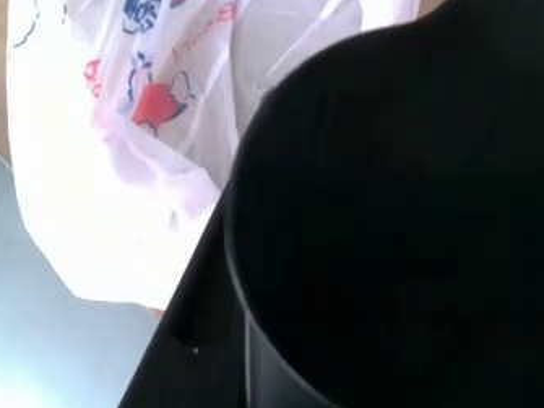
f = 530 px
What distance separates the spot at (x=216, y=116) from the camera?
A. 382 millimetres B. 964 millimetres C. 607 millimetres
A
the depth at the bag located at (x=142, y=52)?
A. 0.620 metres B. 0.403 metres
B
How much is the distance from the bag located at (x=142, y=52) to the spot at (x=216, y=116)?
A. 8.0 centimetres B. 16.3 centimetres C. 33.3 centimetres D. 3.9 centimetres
A
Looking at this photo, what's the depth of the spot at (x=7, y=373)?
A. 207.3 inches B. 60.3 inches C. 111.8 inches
B
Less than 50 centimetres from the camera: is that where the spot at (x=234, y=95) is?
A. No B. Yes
B
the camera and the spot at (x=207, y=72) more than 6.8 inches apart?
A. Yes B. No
A
